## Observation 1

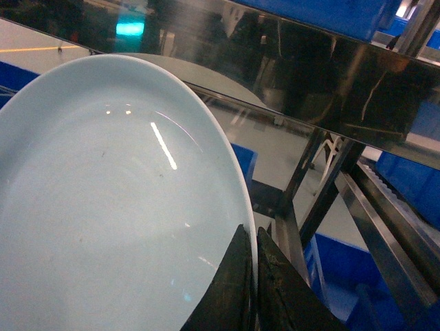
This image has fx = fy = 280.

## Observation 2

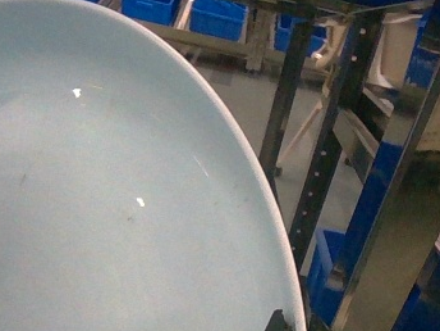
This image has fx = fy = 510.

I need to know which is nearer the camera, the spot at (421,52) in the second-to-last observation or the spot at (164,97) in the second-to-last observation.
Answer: The spot at (164,97) in the second-to-last observation is closest.
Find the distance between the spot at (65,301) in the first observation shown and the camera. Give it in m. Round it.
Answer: Roughly 0.12m.
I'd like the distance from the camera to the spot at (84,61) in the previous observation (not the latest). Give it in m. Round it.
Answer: Maybe 0.13m.
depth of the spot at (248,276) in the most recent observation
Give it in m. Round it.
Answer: Its depth is about 0.10m.
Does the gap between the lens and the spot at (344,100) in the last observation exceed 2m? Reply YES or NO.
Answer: NO.
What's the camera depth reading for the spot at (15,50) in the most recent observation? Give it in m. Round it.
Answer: Looks like 0.14m.
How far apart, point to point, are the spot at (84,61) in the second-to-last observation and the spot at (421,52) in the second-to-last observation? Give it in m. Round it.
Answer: approx 0.83m
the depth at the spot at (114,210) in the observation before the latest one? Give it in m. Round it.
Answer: About 0.13m.
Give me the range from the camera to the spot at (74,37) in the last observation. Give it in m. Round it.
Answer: 0.13m from the camera.
